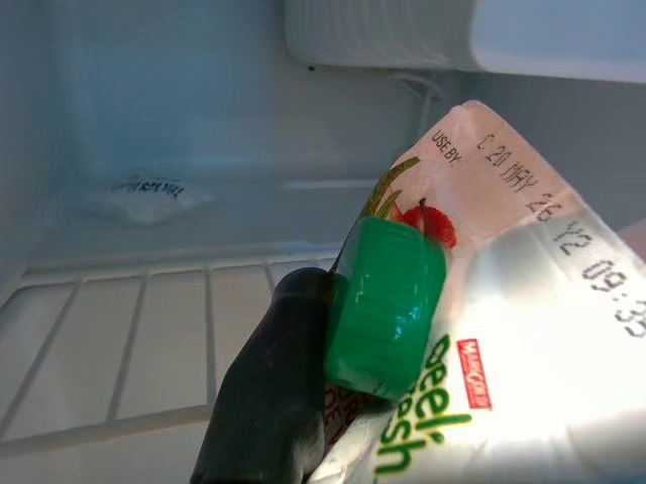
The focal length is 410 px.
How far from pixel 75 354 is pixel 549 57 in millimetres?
192

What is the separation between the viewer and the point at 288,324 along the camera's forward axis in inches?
2.59

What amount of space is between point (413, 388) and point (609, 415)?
0.090ft

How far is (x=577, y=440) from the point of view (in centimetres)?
5.8

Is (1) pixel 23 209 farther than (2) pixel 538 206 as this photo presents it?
Yes

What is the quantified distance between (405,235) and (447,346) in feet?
0.06

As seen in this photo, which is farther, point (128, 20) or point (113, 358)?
point (128, 20)

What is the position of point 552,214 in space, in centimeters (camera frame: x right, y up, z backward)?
(3.3, 0.4, -6.0)

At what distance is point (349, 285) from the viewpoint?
60 mm

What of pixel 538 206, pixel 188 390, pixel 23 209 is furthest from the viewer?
pixel 23 209

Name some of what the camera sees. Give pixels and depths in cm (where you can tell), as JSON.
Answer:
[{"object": "wire shelf", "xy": [131, 342]}, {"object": "juice carton", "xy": [483, 334], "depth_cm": 6.0}]

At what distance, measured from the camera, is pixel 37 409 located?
0.14m

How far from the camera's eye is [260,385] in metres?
0.06

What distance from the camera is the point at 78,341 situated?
0.562 ft

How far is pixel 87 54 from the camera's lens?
26.7 centimetres

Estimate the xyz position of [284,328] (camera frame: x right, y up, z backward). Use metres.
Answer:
(-0.007, -0.014, -0.065)

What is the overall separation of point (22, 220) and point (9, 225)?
0.01 m

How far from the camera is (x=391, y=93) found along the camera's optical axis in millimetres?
332
